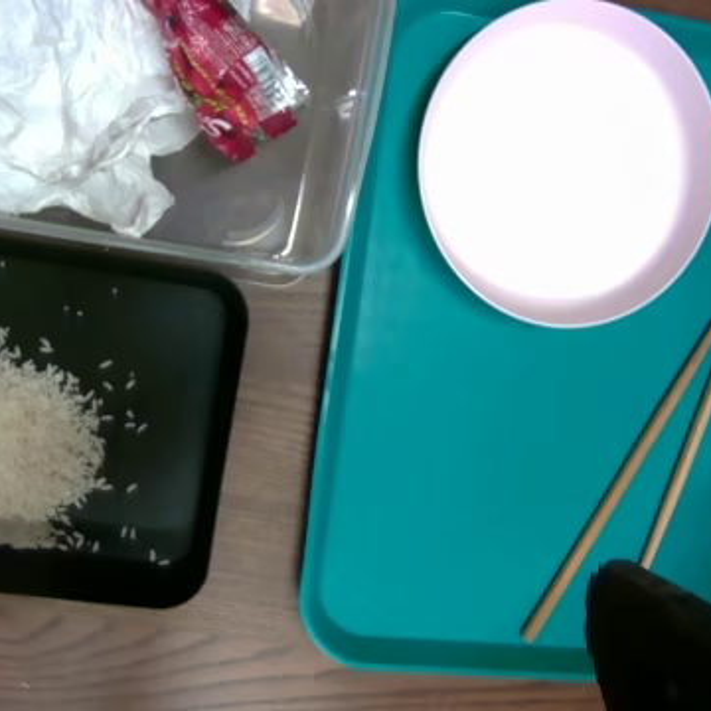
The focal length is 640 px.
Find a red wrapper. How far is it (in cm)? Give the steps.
Position in the image: (245, 89)
Edges: (183, 88), (257, 38)
Apparent size = √((257 − 183)² + (88 − 38)²) = 89 px
Actual size ≈ 5.0 cm
Depth = focal length × actual size / apparent size = 640 × 5.0 / 89 = 36.0 cm
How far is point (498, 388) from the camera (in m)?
0.401
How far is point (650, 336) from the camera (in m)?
0.408
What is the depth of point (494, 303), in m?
0.380
